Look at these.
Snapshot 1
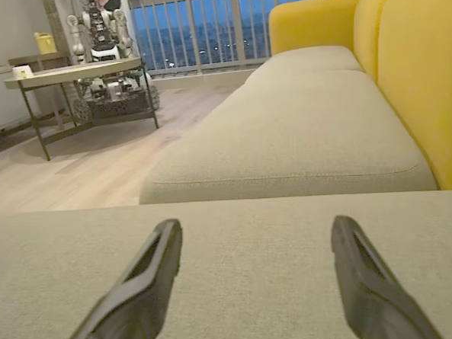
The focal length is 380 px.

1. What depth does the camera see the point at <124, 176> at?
Approx. 168 cm.
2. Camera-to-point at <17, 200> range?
Approx. 164 cm.
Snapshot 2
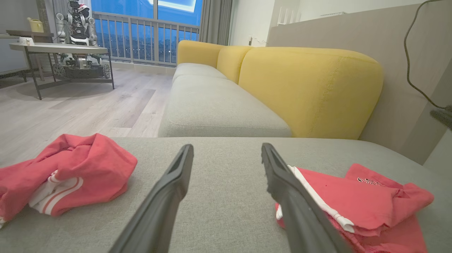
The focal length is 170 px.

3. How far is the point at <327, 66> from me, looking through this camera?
Approx. 64 cm.
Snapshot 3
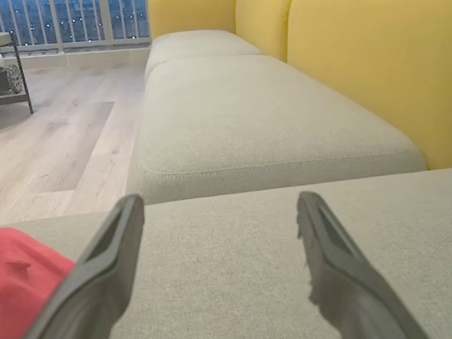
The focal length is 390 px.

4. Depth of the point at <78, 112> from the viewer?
Approx. 201 cm.
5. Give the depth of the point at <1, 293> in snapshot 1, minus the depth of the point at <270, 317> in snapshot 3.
7 cm.
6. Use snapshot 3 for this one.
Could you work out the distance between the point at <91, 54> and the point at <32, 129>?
Approx. 153 cm.
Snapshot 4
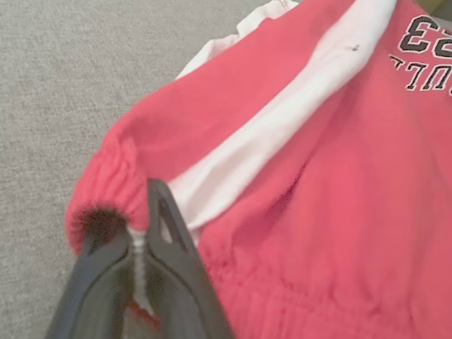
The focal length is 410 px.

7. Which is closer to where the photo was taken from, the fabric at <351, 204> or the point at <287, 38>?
The fabric at <351, 204>.
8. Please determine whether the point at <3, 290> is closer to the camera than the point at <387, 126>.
Yep.
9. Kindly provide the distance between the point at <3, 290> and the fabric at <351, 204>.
Approx. 12 cm.
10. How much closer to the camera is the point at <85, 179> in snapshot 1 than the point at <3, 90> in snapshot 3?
62 cm.
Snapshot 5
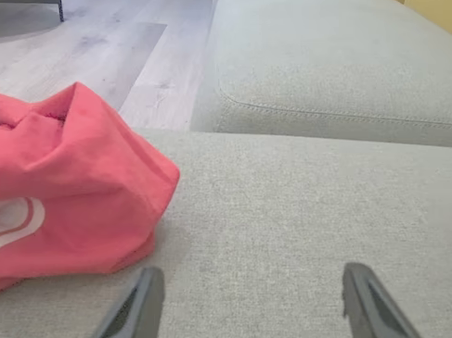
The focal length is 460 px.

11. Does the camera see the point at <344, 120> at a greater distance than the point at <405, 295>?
Yep.
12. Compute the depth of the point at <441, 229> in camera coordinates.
Approx. 30 cm.
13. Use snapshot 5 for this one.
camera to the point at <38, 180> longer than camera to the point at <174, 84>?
Nope.
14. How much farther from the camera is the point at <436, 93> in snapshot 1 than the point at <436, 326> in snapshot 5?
39 cm.
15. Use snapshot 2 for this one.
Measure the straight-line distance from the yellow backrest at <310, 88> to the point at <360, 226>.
Approx. 58 cm.
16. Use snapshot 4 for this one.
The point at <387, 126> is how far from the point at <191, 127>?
Approx. 8 cm.
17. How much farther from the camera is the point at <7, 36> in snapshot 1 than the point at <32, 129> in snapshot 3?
98 cm.
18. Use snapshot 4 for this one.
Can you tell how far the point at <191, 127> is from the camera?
Approx. 14 cm.
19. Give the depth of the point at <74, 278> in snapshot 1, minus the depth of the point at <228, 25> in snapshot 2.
-261 cm.
